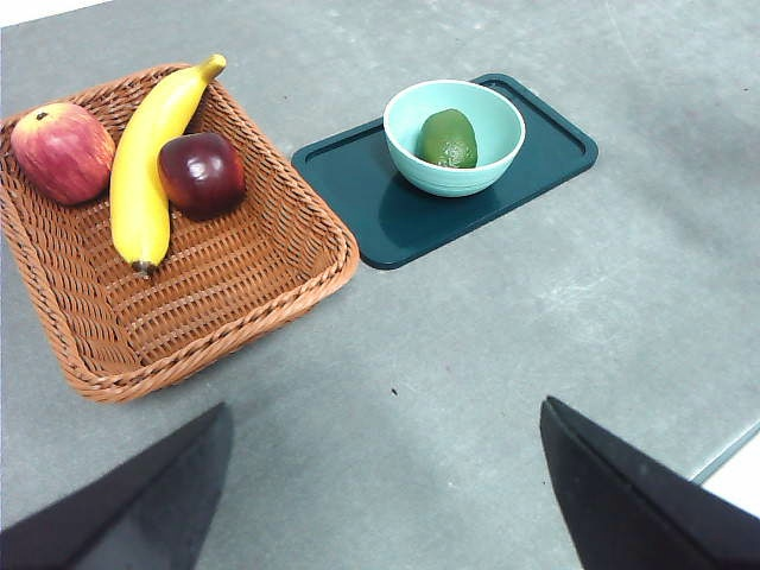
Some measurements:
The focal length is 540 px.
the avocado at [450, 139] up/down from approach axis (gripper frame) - Up: 1.0 inches
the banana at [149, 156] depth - 16.8 inches
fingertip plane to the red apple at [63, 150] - 12.2 inches
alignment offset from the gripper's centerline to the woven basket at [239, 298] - Left: 4.5 inches, down: 3.2 inches
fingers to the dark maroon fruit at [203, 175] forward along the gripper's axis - 12.0 inches
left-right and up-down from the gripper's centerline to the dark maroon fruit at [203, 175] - Left: 5.5 inches, up: 0.3 inches
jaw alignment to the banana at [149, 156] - Left: 7.5 inches, up: 0.7 inches
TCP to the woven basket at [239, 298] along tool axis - 10.8 inches
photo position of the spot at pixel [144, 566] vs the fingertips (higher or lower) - Lower
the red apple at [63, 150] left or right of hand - Left
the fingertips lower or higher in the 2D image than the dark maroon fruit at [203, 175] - Lower
